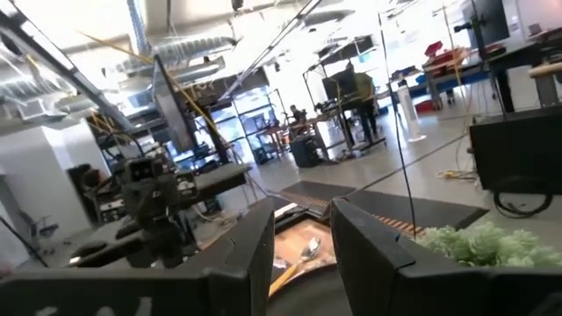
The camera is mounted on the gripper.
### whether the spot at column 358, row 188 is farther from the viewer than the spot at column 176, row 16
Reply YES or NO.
NO

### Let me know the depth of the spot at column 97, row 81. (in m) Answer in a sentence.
The spot at column 97, row 81 appears at a camera distance of 3.97 metres.

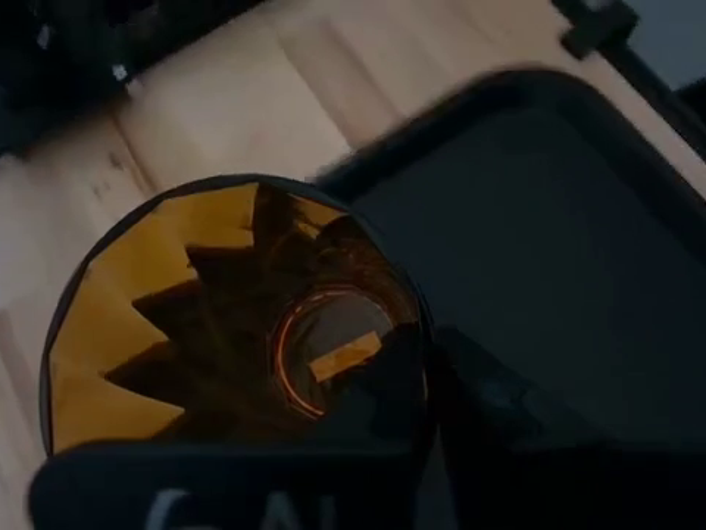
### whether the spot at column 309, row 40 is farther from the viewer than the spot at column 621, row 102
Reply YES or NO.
YES

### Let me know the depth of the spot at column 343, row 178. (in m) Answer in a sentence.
The spot at column 343, row 178 appears at a camera distance of 0.32 metres.

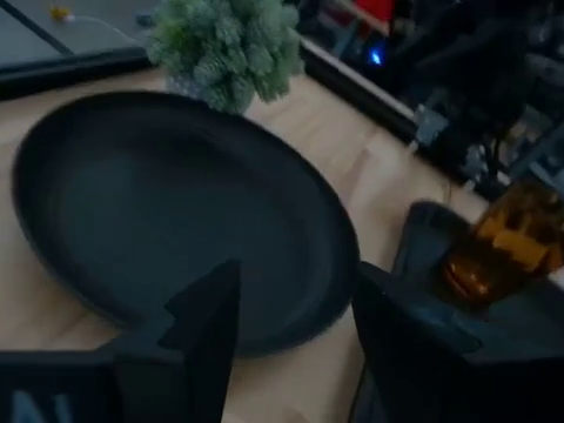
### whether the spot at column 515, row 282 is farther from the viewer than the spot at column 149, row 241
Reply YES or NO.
YES

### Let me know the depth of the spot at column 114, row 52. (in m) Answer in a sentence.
The spot at column 114, row 52 appears at a camera distance of 0.39 metres.

